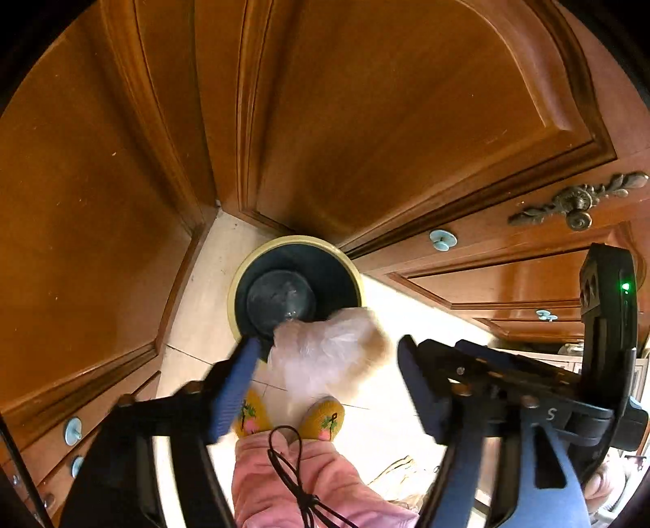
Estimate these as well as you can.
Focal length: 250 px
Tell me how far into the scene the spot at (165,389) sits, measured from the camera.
Around 507 mm.
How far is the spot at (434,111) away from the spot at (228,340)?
About 612 mm, straight-line.
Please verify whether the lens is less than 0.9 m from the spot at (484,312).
yes
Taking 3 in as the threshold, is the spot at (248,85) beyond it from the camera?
yes
